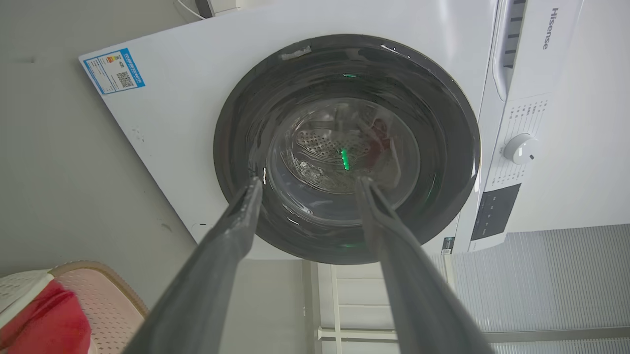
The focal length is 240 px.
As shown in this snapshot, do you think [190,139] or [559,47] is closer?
[559,47]

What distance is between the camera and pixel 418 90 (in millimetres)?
383

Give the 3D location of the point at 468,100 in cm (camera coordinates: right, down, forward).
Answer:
(26.1, -11.8, 40.2)

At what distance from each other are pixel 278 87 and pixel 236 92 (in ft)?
0.243

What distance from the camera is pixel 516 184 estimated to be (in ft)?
1.772

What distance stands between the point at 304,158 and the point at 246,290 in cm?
75.6

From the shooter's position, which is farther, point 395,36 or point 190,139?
point 190,139

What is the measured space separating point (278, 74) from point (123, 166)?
0.449 m

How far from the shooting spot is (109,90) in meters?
0.477

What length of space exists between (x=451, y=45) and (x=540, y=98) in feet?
0.722

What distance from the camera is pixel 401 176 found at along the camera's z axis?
0.504m

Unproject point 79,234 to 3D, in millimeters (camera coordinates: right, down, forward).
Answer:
(-452, 126, 446)

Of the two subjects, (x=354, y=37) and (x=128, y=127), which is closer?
(x=354, y=37)

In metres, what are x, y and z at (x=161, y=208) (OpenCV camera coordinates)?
(-0.416, 0.105, 0.650)

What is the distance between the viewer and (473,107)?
42.4 centimetres

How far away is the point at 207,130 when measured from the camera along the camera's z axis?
1.637ft

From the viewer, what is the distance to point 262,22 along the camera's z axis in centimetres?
37.5

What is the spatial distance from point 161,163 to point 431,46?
0.605 meters

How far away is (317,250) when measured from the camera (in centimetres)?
58.8

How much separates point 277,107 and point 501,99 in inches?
15.85

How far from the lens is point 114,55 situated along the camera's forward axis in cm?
43.3
